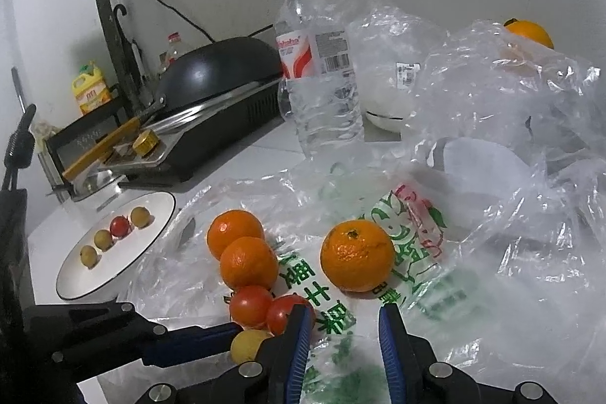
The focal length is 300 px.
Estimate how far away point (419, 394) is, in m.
0.071
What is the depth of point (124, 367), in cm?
16.2
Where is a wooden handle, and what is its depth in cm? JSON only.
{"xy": [130, 128], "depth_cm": 43.7}
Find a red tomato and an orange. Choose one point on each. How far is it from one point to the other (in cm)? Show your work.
Red tomato: at (250, 302), depth ≈ 17.0 cm
Orange: at (358, 253), depth ≈ 16.9 cm
Difference across the image ≈ 6.9 cm
Depth difference = 17.0 - 16.9 = 0.1 cm
Distance = sqrt(difference across the image^2 + depth difference^2) = sqrt(6.9^2 + 0.1^2) = 6.9 cm
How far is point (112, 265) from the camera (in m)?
0.264
